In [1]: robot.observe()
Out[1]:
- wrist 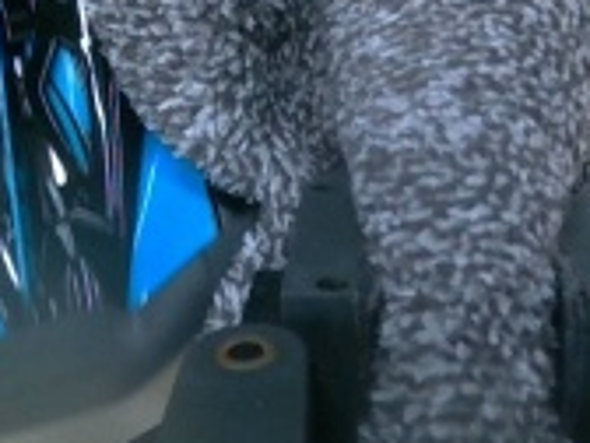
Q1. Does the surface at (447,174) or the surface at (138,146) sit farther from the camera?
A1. surface at (138,146)

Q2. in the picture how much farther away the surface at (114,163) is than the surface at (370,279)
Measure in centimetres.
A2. 5.0

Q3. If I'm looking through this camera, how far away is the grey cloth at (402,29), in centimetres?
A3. 7.4

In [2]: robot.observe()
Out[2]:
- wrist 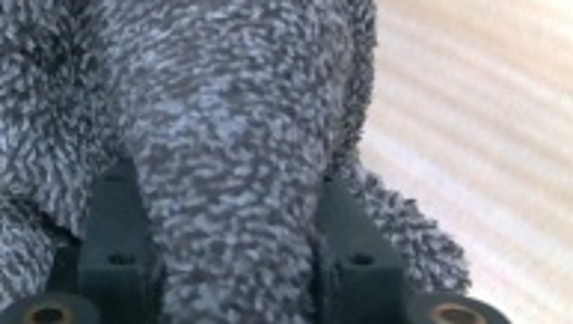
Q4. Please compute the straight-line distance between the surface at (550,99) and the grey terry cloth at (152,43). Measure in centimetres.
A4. 12.9

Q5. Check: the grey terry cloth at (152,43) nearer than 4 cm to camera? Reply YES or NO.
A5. NO

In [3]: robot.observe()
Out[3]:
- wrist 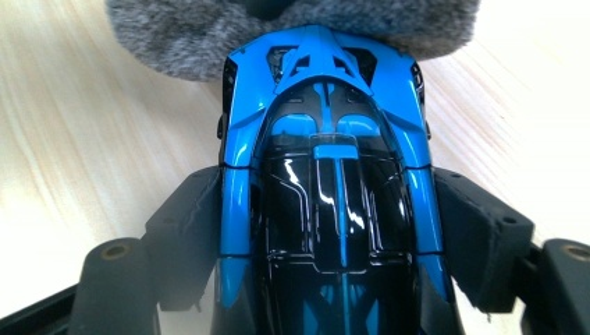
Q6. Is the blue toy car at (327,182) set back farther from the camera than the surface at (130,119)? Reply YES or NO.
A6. NO

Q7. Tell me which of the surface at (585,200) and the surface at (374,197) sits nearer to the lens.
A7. surface at (374,197)

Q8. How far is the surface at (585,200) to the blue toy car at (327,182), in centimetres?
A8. 18.2

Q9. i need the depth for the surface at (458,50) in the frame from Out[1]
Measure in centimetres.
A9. 7.1

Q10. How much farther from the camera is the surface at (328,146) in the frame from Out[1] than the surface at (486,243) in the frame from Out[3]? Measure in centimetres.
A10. 2.2

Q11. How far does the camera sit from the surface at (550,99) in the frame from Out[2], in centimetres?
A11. 17.6

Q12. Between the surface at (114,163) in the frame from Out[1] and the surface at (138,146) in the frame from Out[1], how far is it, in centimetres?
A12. 0.4

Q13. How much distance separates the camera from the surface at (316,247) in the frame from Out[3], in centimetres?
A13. 7.3

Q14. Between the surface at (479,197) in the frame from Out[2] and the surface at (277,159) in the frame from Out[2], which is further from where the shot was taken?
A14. surface at (479,197) in the frame from Out[2]

